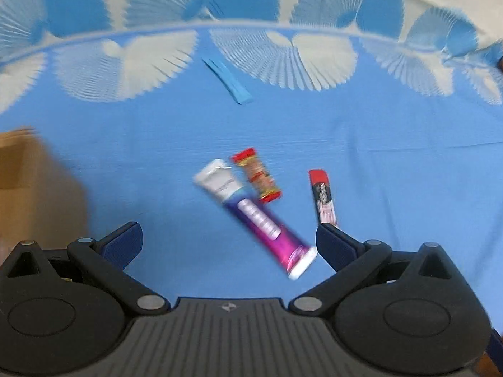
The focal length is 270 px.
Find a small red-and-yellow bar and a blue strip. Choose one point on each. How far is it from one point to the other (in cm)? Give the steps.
Small red-and-yellow bar: pixel (256, 178), depth ~ 30.4 cm
Blue strip: pixel (227, 82), depth ~ 38.0 cm
Offset across the image ~ 14.0 cm
Depth offset = 38.0 - 30.4 = 7.6 cm
Total distance = sqrt(offset across the image**2 + depth offset**2) = sqrt(14.0**2 + 7.6**2) = 15.9 cm
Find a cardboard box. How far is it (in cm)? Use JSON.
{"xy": [4, 193], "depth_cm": 24.8}
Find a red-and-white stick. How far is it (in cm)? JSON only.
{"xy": [324, 200], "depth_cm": 29.8}
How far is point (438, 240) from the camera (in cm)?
26.9
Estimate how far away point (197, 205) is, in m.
0.29
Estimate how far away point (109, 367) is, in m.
0.04
